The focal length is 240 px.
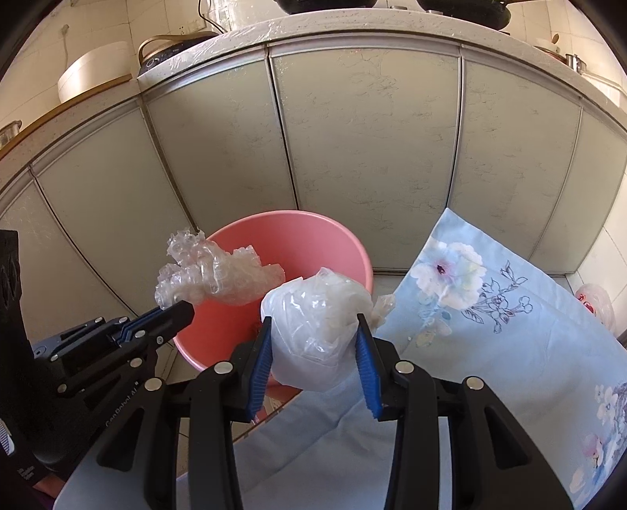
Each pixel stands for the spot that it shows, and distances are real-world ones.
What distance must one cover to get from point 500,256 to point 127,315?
0.746 metres

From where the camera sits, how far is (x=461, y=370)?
0.508 ft

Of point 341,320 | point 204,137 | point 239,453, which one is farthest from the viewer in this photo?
point 204,137

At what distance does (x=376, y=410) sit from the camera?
2.54 inches

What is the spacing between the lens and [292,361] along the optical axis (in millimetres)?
104

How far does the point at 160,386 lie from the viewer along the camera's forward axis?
0.205 ft

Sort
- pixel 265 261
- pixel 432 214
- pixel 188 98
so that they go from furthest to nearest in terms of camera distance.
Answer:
1. pixel 432 214
2. pixel 188 98
3. pixel 265 261

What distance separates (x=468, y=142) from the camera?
1.380 feet

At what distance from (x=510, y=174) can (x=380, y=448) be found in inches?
25.28

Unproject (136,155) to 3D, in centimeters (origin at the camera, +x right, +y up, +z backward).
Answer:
(-46.2, 26.2, -47.0)

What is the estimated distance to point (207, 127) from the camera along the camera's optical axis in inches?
19.67

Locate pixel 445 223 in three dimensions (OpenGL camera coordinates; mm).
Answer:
(154, 37, -251)

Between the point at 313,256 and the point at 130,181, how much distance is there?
0.522 meters

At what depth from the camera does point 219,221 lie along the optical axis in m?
0.726

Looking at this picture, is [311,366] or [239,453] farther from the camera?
[239,453]

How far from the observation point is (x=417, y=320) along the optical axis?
0.192 m

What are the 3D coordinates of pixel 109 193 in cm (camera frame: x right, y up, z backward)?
(-48.1, 14.9, -40.9)

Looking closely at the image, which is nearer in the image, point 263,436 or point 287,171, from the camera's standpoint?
point 263,436

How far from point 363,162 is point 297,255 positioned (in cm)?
30.6

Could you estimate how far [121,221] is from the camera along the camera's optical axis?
1.492 feet

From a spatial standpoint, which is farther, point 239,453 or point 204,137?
point 204,137

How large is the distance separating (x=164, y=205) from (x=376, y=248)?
0.642 m

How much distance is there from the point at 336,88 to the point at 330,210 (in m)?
0.314
